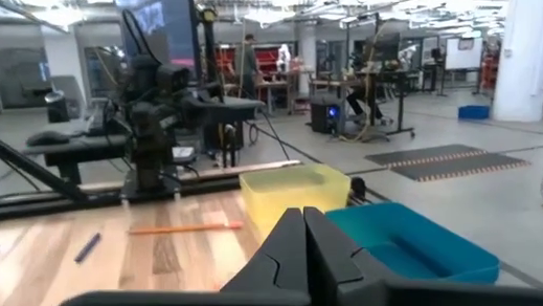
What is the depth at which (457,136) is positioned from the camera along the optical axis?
480.6 cm

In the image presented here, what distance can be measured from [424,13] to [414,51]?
1.976 ft

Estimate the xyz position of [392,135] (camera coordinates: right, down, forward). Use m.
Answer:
(1.744, -0.245, 4.953)

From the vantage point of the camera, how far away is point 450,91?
6.639 metres

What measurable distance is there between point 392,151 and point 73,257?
13.463ft

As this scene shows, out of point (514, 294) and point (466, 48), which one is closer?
point (514, 294)

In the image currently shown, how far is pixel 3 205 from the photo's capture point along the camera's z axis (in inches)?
26.44

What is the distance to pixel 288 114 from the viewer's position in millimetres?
6187

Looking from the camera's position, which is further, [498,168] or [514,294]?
[498,168]

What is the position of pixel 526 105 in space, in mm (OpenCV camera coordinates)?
(3871, -720, 5269)

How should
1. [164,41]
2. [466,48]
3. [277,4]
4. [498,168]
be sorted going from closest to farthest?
[164,41]
[498,168]
[277,4]
[466,48]

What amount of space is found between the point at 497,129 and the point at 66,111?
219.84 inches

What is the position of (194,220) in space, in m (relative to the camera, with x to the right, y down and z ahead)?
(-0.143, 0.125, 0.617)

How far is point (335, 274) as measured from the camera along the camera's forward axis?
2.59 inches

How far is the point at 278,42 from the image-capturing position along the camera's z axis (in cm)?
547.9

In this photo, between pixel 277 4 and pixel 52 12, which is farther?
pixel 277 4

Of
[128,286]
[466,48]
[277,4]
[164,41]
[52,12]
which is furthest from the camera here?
[466,48]

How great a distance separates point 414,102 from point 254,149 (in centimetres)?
379.0

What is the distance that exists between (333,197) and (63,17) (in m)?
5.083

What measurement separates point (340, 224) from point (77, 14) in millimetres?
5141

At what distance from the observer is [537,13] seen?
498.5cm

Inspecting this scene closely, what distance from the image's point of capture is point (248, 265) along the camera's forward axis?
0.219 ft

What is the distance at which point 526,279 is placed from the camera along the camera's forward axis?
1746mm
